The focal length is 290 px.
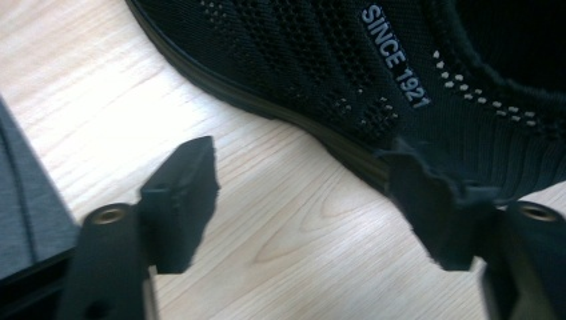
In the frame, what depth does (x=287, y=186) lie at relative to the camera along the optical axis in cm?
17.1

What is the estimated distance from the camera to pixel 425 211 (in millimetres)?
82

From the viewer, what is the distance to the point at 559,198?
178 millimetres

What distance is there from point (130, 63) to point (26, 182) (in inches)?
3.51

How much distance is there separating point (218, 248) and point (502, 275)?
0.134 meters

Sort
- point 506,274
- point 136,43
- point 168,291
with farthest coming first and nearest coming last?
point 136,43 > point 168,291 > point 506,274

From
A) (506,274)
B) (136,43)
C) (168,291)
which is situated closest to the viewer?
(506,274)

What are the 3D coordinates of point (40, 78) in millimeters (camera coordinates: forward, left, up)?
(171, 144, 49)

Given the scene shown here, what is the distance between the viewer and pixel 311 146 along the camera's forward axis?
6.93 inches

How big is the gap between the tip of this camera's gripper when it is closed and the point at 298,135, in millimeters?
70

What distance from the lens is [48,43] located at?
6.86 inches

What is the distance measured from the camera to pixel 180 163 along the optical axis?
8.6cm

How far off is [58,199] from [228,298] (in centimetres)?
11.1

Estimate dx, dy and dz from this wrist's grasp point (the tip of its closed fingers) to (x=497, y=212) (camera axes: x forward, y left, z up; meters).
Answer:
(-0.039, -0.047, -0.017)

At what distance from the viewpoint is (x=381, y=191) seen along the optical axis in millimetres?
170

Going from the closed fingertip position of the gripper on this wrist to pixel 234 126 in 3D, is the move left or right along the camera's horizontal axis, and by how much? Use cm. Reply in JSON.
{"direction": "left", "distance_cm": 3.4}

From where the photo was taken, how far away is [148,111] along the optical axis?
173 mm

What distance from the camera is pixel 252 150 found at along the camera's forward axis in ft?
0.571

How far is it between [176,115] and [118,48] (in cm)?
5.6

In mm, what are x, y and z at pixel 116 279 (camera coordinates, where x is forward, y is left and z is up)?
(55, 32, -23)

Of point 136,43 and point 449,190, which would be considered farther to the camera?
point 136,43

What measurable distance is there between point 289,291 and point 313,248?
27 millimetres

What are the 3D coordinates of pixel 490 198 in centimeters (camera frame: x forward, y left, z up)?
(6.8, -4.9, -0.9)

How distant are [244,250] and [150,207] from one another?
0.330ft

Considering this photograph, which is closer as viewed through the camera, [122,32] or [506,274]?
[506,274]

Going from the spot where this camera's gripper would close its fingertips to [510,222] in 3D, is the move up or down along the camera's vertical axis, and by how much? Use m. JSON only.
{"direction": "down", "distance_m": 0.018}
